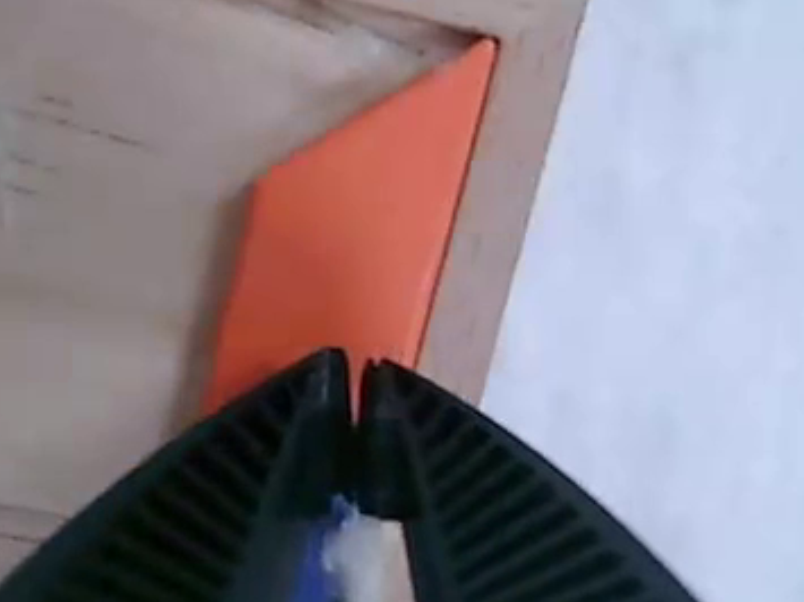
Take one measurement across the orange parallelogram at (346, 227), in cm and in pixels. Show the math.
Physical size ≈ 2.4 cm
Edges: (249, 202), (444, 252)
Size in the image = √((444 - 249)² + (252 - 202)²) = 201 px
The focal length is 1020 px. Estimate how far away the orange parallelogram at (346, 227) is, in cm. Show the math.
Distance from the camera = focal length × physical size / size in the image = 1020 × 2.4 / 201 = 12.2 cm
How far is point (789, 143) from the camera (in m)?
0.13
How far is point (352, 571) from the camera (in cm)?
12.8
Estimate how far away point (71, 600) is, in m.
0.09
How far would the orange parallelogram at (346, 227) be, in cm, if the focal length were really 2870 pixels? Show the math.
Distance from the camera = focal length × physical size / size in the image = 2870 × 2.4 / 201 = 34.3 cm
